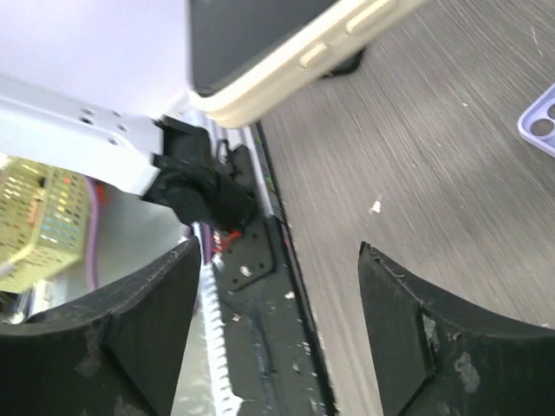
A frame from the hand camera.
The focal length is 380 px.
Operator: camera to point x=396, y=52 distance pls
[cm]
Robot: I'd say 42 centimetres.
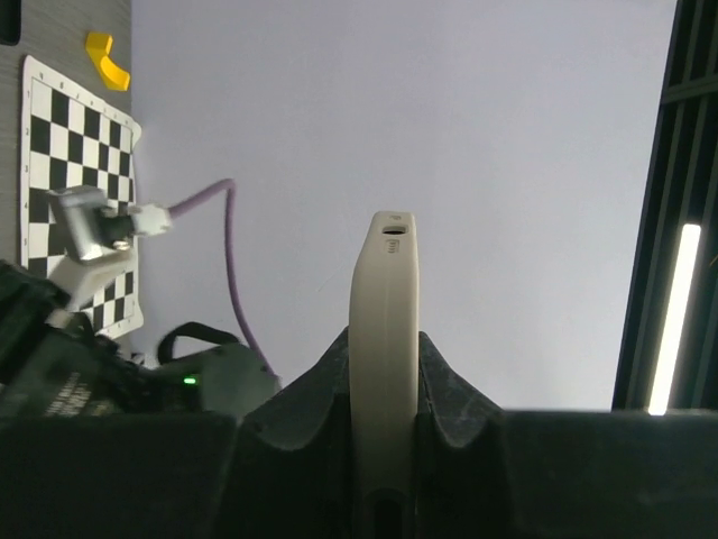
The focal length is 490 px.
Operator: camera to point x=681, y=258 distance pls
[cm]
Robot: I'd say 228 centimetres.
